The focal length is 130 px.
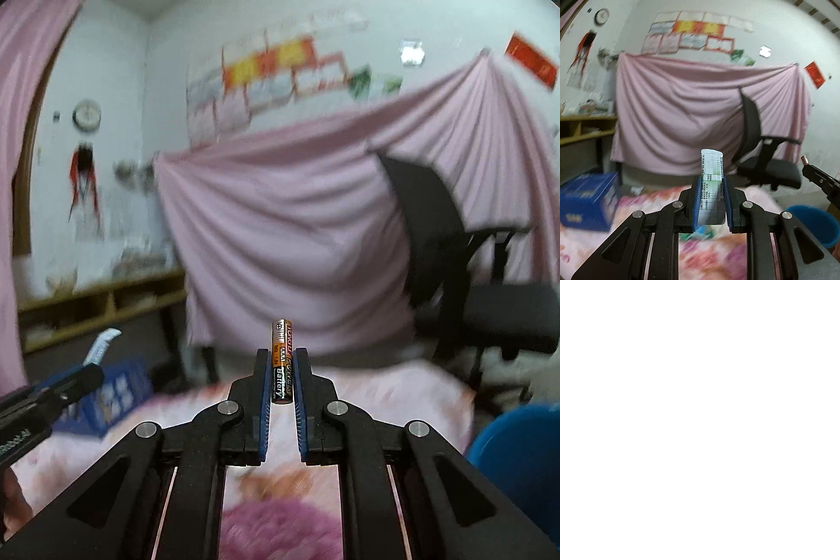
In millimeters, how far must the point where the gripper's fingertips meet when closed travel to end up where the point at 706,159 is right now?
21

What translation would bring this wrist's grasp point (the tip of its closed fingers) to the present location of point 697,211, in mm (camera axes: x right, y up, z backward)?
(-13, -6, 51)

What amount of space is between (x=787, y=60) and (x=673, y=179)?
1740 mm

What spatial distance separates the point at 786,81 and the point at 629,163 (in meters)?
1.710

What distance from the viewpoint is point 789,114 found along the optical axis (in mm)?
1070

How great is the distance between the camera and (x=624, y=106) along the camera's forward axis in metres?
1.012

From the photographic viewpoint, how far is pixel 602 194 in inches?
7.94

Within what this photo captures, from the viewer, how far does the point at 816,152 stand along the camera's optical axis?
1.144 metres

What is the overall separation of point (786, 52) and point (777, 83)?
0.496 m

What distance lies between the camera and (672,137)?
1070 mm

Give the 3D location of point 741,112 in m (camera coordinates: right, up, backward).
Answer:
(0.342, 0.232, -1.063)

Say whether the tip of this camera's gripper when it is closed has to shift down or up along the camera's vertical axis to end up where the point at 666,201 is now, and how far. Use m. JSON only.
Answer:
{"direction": "down", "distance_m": 0.117}

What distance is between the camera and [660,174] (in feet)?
3.810

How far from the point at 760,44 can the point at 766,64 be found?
0.244 m

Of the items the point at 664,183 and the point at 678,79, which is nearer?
the point at 678,79

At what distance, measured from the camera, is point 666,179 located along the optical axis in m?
1.168

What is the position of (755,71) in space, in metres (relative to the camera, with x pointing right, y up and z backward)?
(0.487, 0.626, -1.009)

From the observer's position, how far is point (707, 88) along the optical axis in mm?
1041

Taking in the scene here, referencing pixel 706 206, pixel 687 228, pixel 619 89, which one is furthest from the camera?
pixel 619 89

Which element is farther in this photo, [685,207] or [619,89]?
[619,89]

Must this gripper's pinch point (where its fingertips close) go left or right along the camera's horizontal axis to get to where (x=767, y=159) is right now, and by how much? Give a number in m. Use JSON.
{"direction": "right", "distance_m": 0.316}

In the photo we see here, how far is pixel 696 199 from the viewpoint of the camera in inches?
3.17

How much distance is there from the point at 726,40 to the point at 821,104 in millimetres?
1347

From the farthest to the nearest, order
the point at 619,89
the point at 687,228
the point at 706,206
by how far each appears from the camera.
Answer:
the point at 619,89
the point at 706,206
the point at 687,228

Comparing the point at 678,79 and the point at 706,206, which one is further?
the point at 678,79

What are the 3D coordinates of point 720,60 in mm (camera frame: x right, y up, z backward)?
(174, 739, -1056)

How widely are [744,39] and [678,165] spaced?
1399 millimetres
